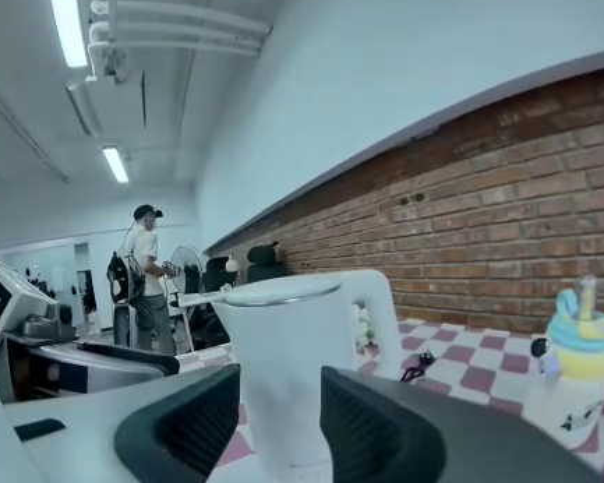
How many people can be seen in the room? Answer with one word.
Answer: One
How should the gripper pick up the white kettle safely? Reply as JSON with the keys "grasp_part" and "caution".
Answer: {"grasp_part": "handle", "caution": "Keep it upright and move slowly, as it may hold hot water."}
closest to cam between pixel <155, 203> and the kettle at pixel <295, 362>?
Answer: The kettle at pixel <295, 362> is in front.
Distance from camera to pixel <268, 242>: does it exceed 4 feet? Reply YES or NO.
Answer: YES
Estimate the distance between the camera and pixel <102, 169>. Measure in feet.
Answer: It's about 10 feet away.
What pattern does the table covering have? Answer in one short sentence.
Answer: It has a checkered pattern of pinkish-purple and white squares.
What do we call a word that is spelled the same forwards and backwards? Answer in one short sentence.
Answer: It is called a palindrome.
